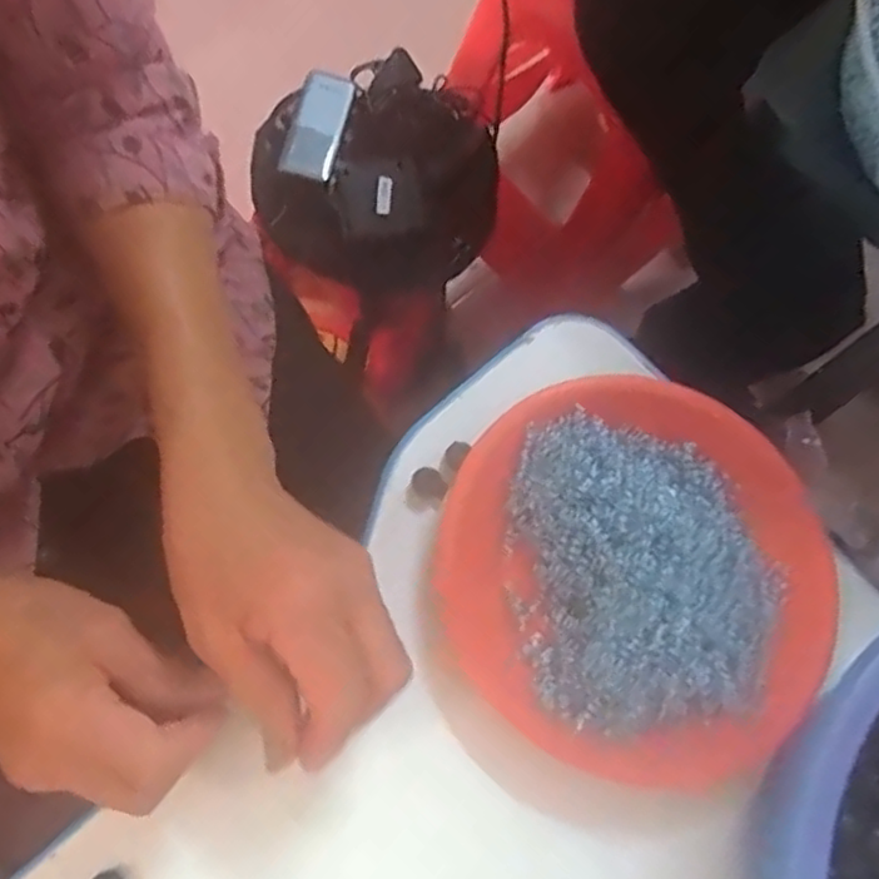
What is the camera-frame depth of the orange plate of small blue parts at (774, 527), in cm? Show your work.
Edge pixels: (639, 374), (641, 787)
Physical size across the view ≈ 20.3 cm
Apparent size = √((641 - 639)² + (787 - 374)²) = 413 px
Focal length ≈ 790 px
Distance = focal length × physical size / apparent size = 790 × 20.3 / 413 = 38.8 cm
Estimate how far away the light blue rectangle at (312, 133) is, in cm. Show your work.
Edge pixels: (333, 73), (301, 177)
Physical size across the view ≈ 11.0 cm
Apparent size = √((333 - 301)² + (177 - 73)²) = 109 px
Distance = focal length × physical size / apparent size = 790 × 11.0 / 109 = 79.7 cm
